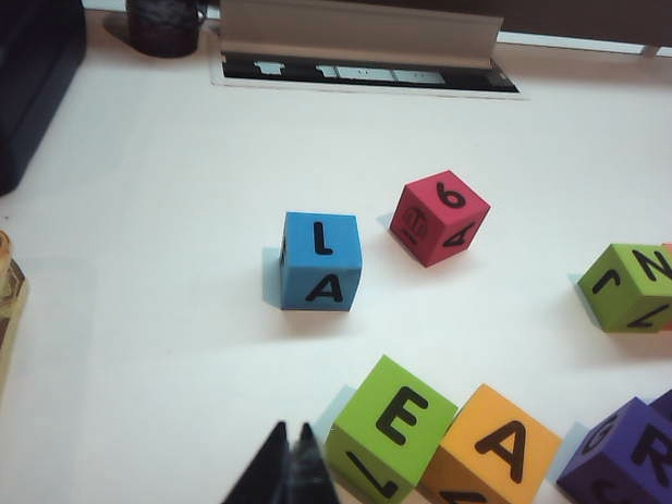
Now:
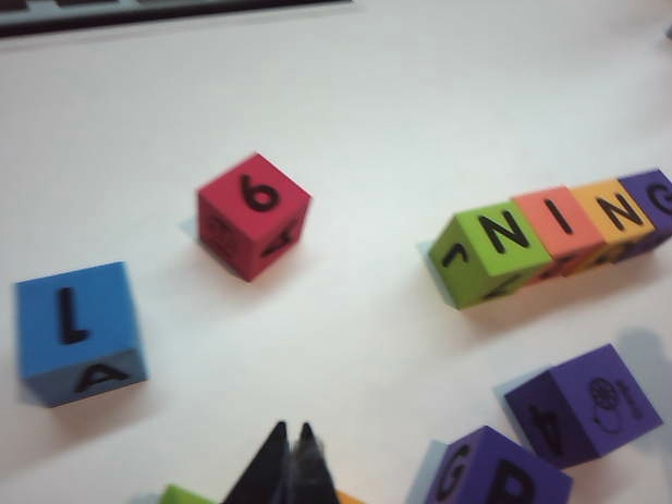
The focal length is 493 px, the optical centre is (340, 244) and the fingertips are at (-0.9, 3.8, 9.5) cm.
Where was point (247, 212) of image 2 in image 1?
[441, 205]
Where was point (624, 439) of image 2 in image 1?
out of view
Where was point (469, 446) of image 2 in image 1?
[617, 414]
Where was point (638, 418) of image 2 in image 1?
out of view
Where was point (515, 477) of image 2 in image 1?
[661, 440]
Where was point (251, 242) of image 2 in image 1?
[443, 226]
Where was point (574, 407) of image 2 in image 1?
out of view
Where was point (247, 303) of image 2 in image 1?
[424, 281]
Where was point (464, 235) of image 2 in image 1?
[619, 261]
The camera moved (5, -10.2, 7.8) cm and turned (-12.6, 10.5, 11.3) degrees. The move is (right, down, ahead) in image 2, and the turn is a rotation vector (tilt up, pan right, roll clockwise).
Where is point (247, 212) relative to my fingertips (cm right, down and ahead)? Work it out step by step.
Match in image 1: (441, 205)
Lens distortion: small
With the camera's turn undone = (441, 205) rotated by (12.6, -10.5, -11.3) degrees = (331, 83)
Parallax in y = 83 - 212 = -129 px
Pixels from centre = 83 - 244 = -161 px
Depth = (focal length · move down - pixels from centre · move ahead) / parallax = (493 · (-10.2) - (-161) · 7.8) / (-129) = (-5028.6 - (-1255.8)) / (-129) = -3772.8 / (-129) = 29.2 cm
Right of the camera = (x - centre x) · depth / focal length = (247 - 340) · 29.2 / 493 = -5.5 cm
Down from the camera = (y - centre y) · depth / focal length = (212 - 244) · 29.2 / 493 = -1.9 cm
Offset = (right, down, depth) - fingertips = (-5.5, -1.9, 29.2) - (-0.9, 3.8, 9.5) = (-4.6, -5.7, 19.7) cm
Is that point where the fingertips would close? no
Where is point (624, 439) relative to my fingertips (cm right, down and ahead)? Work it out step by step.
Match in image 1: out of view, so can't triangulate
Depth ≈ 26.5 cm
Right of the camera = (x - centre x) · depth / focal length = (624 - 340) · 26.5 / 493 = 15.3 cm
Down from the camera = (y - centre y) · depth / focal length = (439 - 244) · 26.5 / 493 = 10.5 cm
Offset = (right, down, depth) - fingertips = (15.3, 10.5, 26.5) - (-0.9, 3.8, 9.5) = (16.2, 6.7, 17.0) cm
Is that point where the fingertips would close? no
